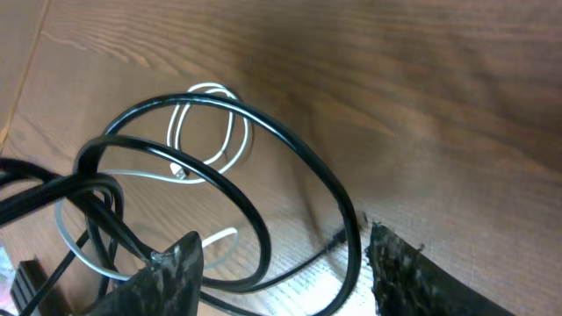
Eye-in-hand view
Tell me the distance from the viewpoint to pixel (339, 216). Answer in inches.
8.7 in
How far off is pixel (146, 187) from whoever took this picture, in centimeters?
35.9 cm
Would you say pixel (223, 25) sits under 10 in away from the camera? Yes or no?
no
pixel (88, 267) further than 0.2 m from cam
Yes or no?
yes
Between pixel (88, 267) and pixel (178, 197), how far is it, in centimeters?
21.2 cm
